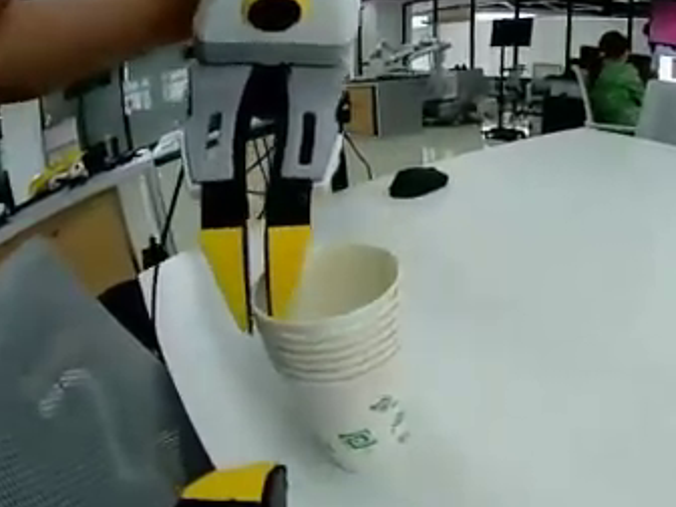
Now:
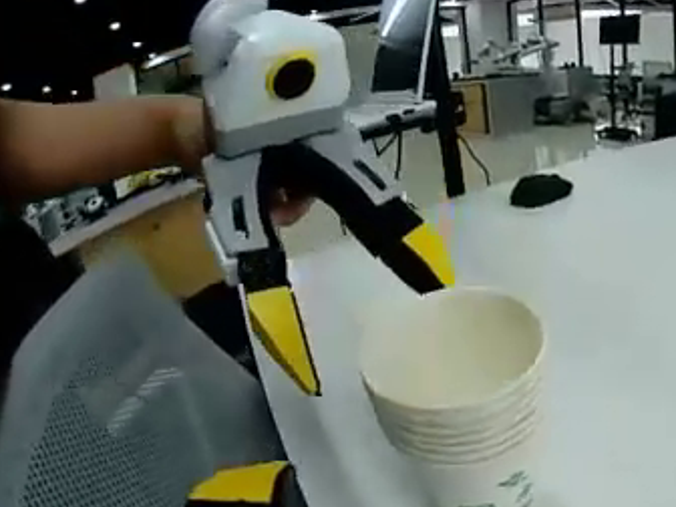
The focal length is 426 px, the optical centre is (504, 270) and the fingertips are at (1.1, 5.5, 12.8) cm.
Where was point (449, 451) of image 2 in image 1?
[321, 369]
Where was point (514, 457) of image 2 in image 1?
[380, 378]
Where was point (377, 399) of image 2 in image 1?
[262, 324]
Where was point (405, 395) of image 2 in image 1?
[285, 317]
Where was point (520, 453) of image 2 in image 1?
[385, 374]
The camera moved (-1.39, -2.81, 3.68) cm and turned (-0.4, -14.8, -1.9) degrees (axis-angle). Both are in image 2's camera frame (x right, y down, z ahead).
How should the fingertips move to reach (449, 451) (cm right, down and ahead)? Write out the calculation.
Match in image 1: (321, 369)
Lens distortion: large, but it has little effect on this depth
Without the rotation = (321, 369) rotated by (0.4, 14.8, 1.9) degrees = (438, 355)
Parallax in y = 355 − 451 = -96 px
Pixels from centre = 355 − 270 = 85 px
Depth = (focal length × move down − pixels from centre × move ahead) ÷ parallax = (426 × (-2.81) − 85 × 3.68) ÷ (-96) = (-1197.06 − 312.8) ÷ (-96) = -1509.86 ÷ (-96) = 15.7 cm
Right of the camera ≈ -2.2 cm
Down from the camera ≈ 7.2 cm
Offset = (right, down, depth) − fingertips = (-2.2, 7.2, 15.7) − (1.1, 5.5, 12.8) = (-3.3, 1.7, 2.9) cm
Would the fingertips close on that exact spot? no
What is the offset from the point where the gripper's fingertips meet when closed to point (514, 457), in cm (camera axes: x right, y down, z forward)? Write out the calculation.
Match in image 1: (380, 378)
Lens distortion: too large to triangulate
Depth ≈ 16.1 cm
Right of the camera ≈ 0.4 cm
Down from the camera ≈ 7.6 cm
Offset = (right, down, depth) − fingertips = (0.4, 7.6, 16.1) − (1.1, 5.5, 12.8) = (-0.7, 2.1, 3.3) cm
Would the fingertips close on that exact spot? no
